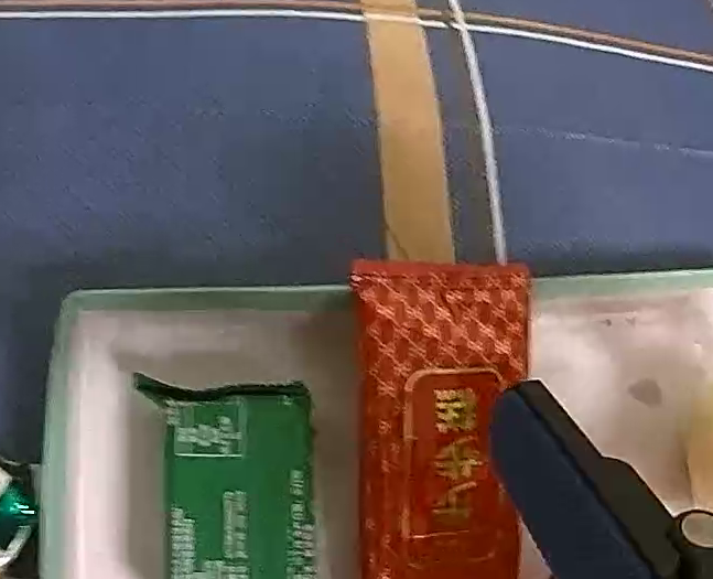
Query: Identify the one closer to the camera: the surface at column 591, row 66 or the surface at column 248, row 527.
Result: surface at column 248, row 527
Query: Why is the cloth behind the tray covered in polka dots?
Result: It has stripes, not polka dots.
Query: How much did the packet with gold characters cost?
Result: I can't tell from the photo what that packet cost.
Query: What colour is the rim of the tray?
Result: The tray's rim is pale green.
